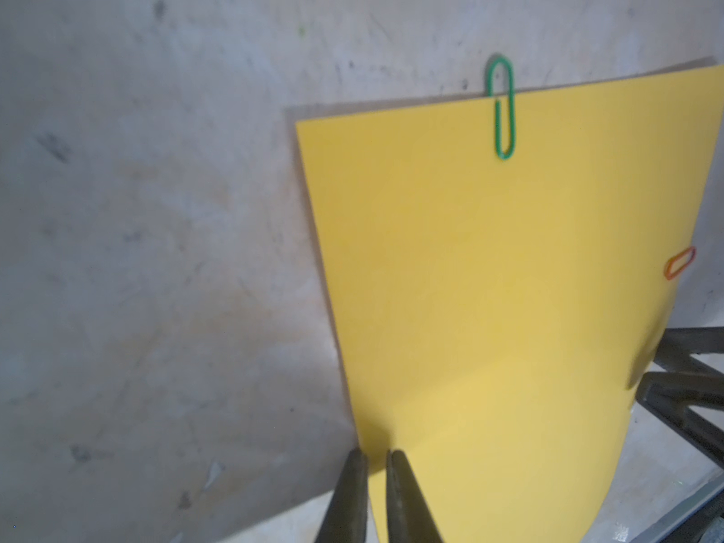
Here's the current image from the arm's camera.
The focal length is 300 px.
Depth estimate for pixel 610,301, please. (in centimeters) Approximately 11.2 centimeters.
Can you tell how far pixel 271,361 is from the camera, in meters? Roughly 0.070 meters from the viewpoint.
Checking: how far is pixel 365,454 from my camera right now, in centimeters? Roughly 8.6 centimeters.
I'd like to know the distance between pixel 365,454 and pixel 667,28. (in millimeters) It's about 145 millimeters.
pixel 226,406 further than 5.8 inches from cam No.
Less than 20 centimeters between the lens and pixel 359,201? Yes.
